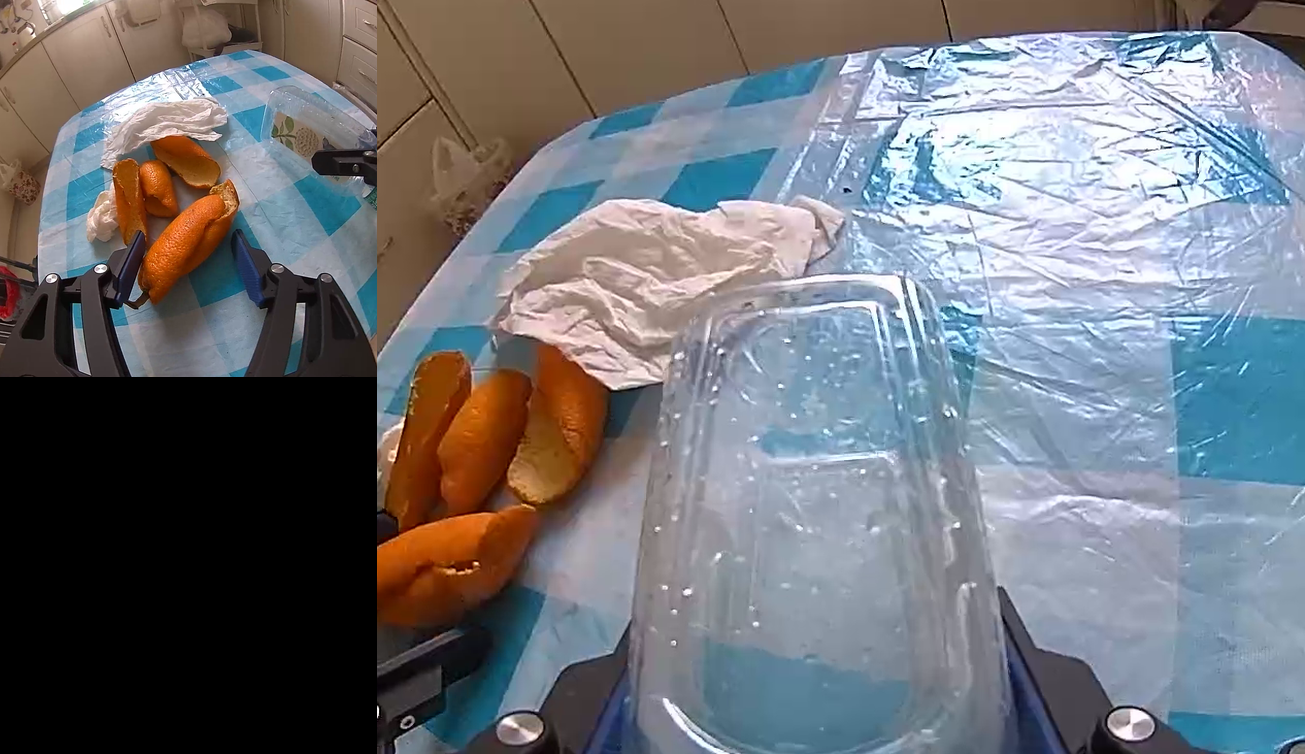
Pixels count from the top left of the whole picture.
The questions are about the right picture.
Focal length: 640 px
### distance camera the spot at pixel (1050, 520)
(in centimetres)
14.6 cm

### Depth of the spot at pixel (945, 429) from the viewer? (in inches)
4.2 in

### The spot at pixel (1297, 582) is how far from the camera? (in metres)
0.114 m

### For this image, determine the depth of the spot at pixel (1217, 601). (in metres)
0.119 m

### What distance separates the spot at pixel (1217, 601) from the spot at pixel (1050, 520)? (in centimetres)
4.6 cm

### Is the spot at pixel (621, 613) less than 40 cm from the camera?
yes

